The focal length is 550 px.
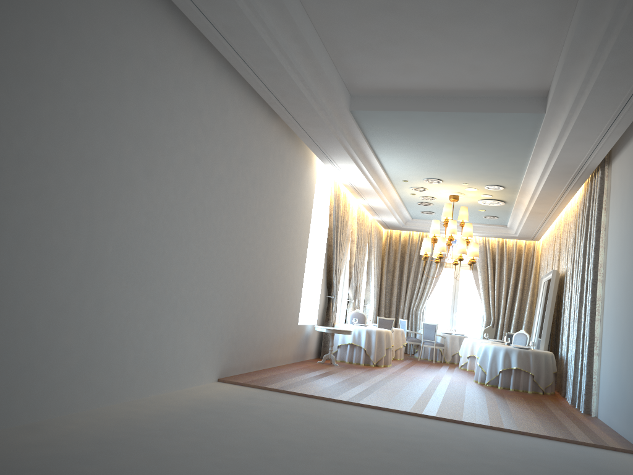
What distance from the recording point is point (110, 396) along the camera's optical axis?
5.47 m

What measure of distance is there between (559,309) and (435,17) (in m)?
8.45

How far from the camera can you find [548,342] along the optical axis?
39.3 ft

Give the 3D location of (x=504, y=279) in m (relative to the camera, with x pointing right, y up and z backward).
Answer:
(5.99, -1.33, -17.50)

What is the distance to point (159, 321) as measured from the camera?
20.4 ft

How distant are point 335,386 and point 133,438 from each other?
445cm

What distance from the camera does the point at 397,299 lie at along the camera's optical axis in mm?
18558

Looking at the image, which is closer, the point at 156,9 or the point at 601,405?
the point at 156,9

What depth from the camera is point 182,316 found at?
264 inches

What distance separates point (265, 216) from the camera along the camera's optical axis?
354 inches

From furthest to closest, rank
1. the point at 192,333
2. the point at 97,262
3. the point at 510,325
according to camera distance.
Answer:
the point at 510,325
the point at 192,333
the point at 97,262

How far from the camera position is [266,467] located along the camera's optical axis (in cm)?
410

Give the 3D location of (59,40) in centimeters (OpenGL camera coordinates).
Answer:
(-209, 160, -446)

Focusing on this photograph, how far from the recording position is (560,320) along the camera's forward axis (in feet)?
40.1

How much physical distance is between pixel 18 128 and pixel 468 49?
5144 mm

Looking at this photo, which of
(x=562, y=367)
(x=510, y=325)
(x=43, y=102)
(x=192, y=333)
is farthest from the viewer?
(x=510, y=325)

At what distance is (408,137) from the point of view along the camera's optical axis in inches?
381

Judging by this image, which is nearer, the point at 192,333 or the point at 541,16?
the point at 541,16

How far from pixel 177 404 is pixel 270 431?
4.20ft

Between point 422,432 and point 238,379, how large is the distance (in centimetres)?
300

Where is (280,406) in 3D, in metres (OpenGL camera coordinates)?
(-0.43, -2.01, -6.51)

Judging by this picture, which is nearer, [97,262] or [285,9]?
[97,262]

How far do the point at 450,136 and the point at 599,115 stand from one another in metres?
2.69
